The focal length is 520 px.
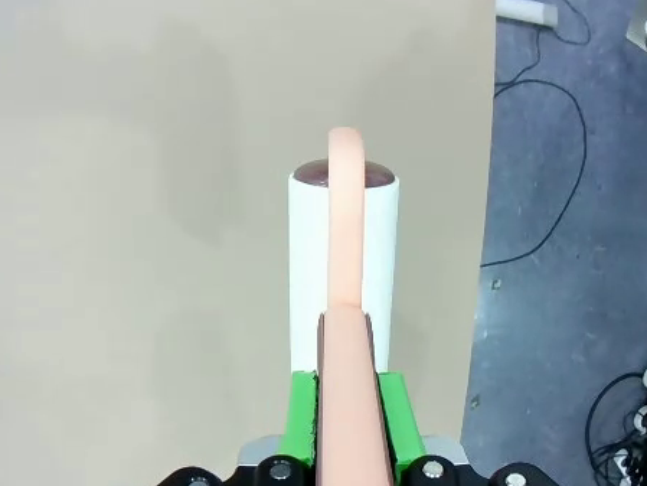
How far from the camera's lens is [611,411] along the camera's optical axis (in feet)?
4.404

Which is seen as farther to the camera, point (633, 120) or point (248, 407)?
point (633, 120)

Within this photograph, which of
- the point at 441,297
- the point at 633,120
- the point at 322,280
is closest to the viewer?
the point at 322,280

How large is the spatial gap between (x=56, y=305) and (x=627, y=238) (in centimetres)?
137.6

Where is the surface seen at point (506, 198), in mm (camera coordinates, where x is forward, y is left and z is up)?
(1241, -452, 114)

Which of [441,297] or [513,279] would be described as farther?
[513,279]

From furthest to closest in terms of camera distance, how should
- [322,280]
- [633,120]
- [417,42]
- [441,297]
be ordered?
1. [633,120]
2. [441,297]
3. [417,42]
4. [322,280]

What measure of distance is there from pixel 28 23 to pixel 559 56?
1.232 meters

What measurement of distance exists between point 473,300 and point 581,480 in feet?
4.543

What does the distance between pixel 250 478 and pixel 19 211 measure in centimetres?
34.4

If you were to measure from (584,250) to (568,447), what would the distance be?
0.600 m

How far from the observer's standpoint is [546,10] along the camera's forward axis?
1149mm

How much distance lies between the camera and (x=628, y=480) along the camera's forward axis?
1385mm

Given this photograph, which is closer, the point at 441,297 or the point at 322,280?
the point at 322,280

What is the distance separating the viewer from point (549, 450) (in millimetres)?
1349

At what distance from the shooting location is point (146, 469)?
0.397 m

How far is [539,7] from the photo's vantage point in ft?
3.760

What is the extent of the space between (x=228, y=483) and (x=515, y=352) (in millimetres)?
1320

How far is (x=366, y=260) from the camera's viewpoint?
0.203m

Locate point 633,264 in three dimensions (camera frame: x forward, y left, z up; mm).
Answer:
(1280, -862, -52)

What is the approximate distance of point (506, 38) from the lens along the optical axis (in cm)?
118.4

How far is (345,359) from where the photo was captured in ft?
0.510

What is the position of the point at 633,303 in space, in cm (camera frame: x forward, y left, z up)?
(129.6, -87.7, -16.5)
